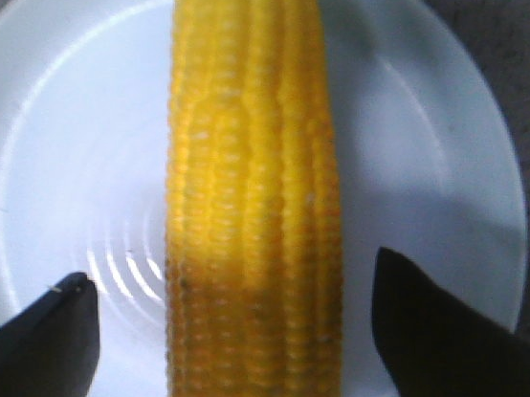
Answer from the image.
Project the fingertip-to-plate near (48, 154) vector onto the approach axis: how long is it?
6.0 cm.

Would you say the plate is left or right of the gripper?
Left.

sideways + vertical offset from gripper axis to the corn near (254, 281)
0.3 cm to the right / 1.2 cm up.

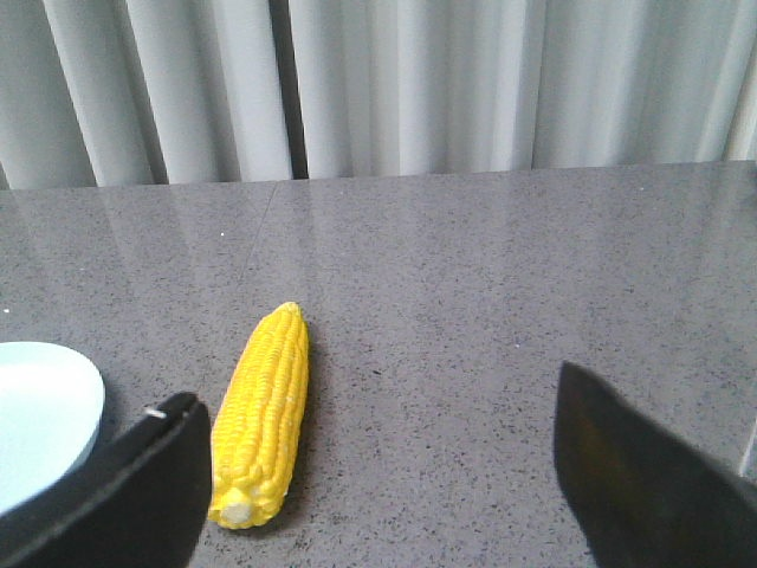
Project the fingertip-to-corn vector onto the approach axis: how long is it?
15.7 cm.

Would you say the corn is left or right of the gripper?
Left.

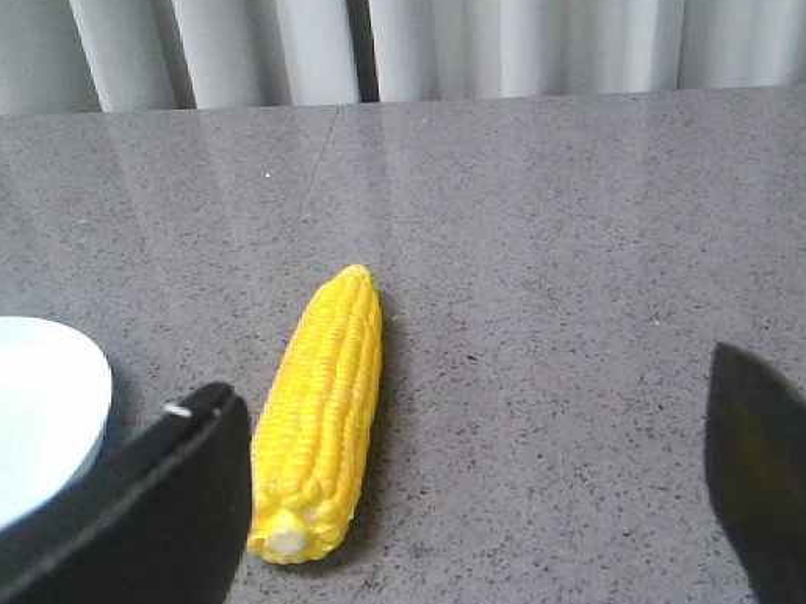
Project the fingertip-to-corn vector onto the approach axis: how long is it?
15.4 cm.

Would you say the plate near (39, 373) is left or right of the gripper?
Left.

